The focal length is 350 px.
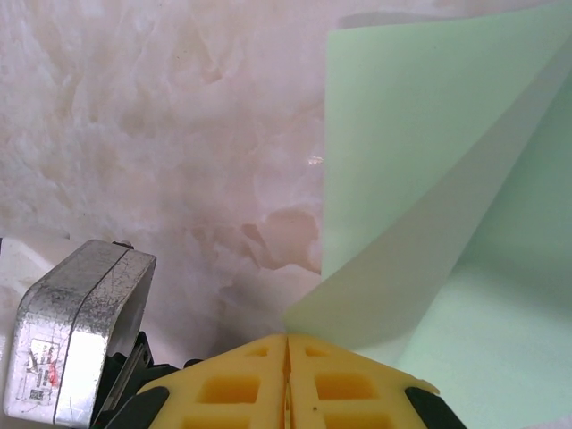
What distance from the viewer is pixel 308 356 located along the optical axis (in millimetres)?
77

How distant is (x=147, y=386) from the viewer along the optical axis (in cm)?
6.5

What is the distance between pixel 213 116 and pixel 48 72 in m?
0.162

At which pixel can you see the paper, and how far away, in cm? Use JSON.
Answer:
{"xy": [420, 161], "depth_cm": 11.0}

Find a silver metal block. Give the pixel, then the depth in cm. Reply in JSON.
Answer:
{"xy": [76, 331], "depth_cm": 8.4}

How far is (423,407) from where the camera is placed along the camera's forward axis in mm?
57

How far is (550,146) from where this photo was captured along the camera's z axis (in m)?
0.091

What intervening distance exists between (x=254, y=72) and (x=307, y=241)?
0.071 m

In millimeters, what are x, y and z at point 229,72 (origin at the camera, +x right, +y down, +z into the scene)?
(-24, -61, 147)

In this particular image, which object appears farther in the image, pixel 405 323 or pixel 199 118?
pixel 199 118

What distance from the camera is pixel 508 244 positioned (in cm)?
10.0

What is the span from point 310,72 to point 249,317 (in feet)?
0.365

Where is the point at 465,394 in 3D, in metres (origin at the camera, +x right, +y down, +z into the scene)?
(0.059, 0.058, 0.115)

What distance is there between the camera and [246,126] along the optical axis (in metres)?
0.147

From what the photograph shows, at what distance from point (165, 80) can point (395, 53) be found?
11.3cm

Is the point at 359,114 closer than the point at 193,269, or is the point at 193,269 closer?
the point at 359,114

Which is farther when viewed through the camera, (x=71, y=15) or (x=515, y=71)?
(x=71, y=15)

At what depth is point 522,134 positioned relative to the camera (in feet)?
0.307

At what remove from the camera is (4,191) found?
33.2 cm
